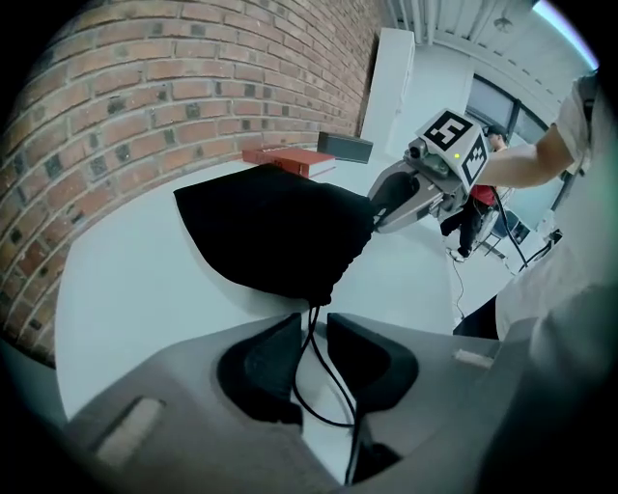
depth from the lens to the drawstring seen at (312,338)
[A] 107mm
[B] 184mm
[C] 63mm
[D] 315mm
A
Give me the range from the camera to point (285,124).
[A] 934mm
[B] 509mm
B
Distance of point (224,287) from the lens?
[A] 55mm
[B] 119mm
B
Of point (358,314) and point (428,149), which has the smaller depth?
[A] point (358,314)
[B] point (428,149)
A
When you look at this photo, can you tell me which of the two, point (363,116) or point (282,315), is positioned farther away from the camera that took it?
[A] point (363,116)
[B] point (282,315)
A
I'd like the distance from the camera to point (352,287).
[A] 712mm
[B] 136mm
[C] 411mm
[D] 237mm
B
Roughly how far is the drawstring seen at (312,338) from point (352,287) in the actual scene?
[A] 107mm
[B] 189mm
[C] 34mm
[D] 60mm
D
